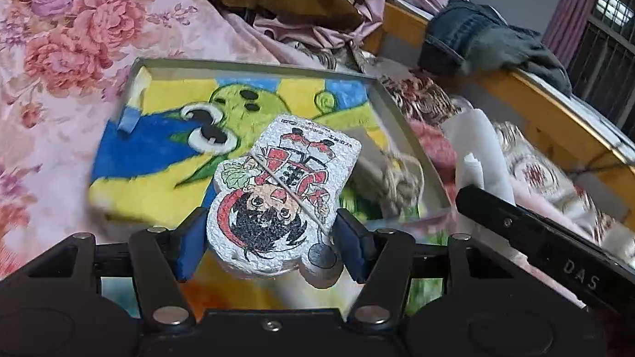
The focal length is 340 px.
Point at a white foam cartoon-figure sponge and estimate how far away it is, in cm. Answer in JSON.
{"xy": [282, 199], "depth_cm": 15.5}
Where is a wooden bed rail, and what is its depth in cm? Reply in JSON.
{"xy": [543, 112], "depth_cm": 43.3}
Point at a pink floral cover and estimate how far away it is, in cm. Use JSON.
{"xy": [16, 57], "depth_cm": 39.7}
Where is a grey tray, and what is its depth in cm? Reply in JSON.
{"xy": [250, 68], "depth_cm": 46.7}
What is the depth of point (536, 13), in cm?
200.4
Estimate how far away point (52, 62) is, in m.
0.433
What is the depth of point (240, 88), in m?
0.462
